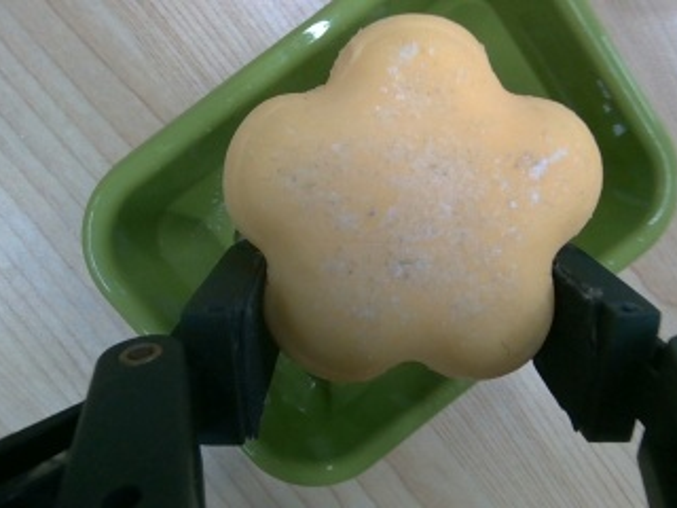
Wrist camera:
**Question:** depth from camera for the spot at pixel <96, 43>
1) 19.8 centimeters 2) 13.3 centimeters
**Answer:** 2) 13.3 centimeters

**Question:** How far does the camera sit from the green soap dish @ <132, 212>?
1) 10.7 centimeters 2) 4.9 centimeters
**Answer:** 1) 10.7 centimeters

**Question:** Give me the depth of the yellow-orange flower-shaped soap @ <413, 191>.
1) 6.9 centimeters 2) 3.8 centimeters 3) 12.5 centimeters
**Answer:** 1) 6.9 centimeters

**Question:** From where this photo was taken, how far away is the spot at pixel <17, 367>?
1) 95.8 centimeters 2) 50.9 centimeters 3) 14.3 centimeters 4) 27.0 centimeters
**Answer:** 3) 14.3 centimeters

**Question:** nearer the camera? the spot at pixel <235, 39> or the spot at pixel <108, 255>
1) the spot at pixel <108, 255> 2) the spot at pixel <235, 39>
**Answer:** 1) the spot at pixel <108, 255>

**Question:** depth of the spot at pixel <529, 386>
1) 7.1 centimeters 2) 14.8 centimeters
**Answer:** 2) 14.8 centimeters

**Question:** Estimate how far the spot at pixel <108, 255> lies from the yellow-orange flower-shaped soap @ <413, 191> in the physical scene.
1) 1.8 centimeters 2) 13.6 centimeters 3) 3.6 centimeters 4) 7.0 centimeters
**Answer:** 4) 7.0 centimeters

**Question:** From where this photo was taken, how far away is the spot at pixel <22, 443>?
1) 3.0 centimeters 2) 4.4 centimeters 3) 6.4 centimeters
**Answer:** 3) 6.4 centimeters

